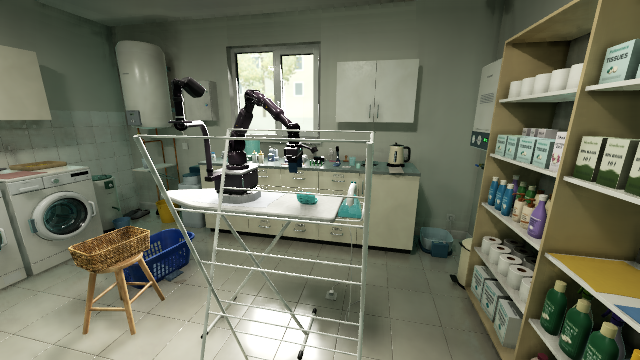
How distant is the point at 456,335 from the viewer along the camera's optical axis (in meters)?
1.598

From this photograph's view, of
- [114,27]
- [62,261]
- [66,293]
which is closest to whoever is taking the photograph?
[66,293]

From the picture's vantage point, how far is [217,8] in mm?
2662

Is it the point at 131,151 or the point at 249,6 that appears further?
the point at 131,151

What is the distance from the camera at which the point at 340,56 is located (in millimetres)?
2712

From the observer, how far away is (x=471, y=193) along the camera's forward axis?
9.022ft

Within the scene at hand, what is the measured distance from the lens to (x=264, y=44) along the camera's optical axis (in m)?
2.861

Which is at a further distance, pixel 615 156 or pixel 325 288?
pixel 325 288

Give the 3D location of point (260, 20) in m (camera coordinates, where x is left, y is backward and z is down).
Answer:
(0.665, -2.803, -1.783)

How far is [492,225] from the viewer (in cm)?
176.9

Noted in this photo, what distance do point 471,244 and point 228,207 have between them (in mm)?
1711

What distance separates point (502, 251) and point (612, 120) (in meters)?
0.926

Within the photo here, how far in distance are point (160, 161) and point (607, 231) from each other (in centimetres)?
426.6

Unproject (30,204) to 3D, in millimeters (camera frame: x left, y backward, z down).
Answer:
(2417, -2094, 205)

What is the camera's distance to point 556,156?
1091 millimetres

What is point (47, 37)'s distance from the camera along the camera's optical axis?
2622 mm

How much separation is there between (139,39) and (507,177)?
4.221 metres

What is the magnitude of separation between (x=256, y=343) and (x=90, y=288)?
109.0cm

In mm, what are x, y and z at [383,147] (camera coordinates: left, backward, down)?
(-718, -2837, -368)

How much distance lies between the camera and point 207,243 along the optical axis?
8.990 feet

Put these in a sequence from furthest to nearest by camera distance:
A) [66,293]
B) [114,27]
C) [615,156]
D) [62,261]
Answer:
[114,27] → [62,261] → [66,293] → [615,156]

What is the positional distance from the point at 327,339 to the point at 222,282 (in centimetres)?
102.1

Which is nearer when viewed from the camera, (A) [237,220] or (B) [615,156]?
(B) [615,156]
